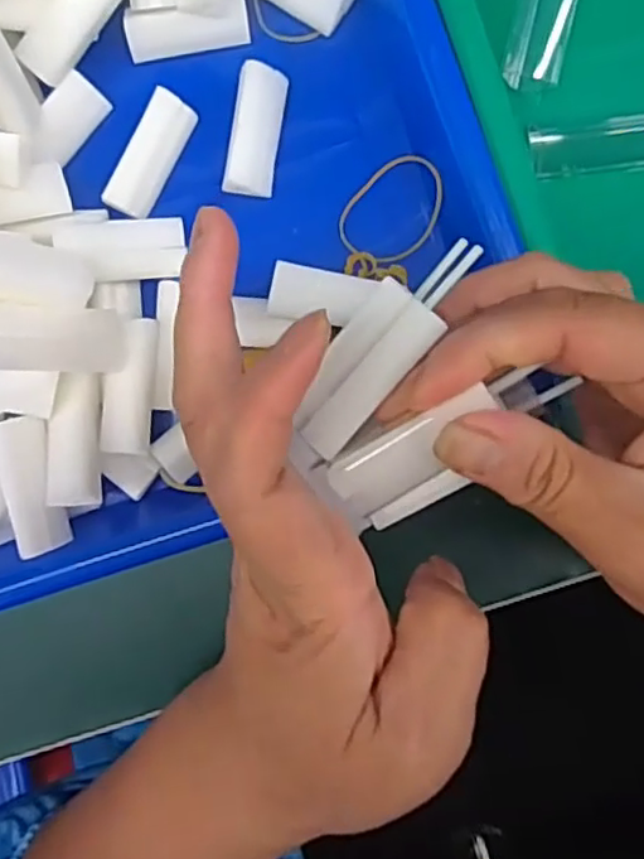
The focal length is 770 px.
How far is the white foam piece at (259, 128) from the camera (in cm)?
28.4
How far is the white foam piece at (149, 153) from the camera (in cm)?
28.4
